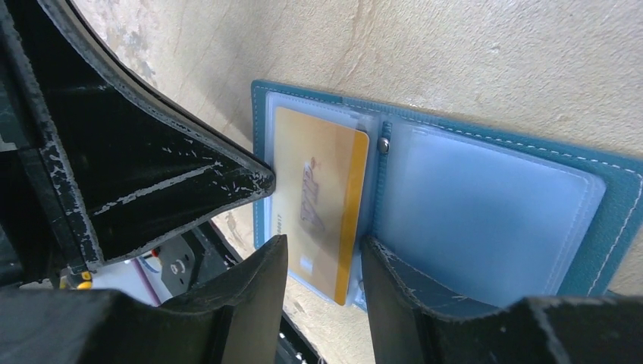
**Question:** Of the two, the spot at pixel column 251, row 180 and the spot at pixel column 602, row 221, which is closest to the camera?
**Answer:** The spot at pixel column 602, row 221

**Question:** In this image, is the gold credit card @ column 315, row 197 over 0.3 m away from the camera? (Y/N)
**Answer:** N

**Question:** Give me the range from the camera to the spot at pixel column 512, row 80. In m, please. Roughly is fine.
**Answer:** Approx. 0.10 m

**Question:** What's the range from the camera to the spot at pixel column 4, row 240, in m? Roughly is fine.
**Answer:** Approx. 0.09 m

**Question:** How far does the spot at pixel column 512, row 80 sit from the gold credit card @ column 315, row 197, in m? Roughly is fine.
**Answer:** Approx. 0.09 m

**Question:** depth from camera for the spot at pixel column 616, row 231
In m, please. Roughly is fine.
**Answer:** Approx. 0.09 m

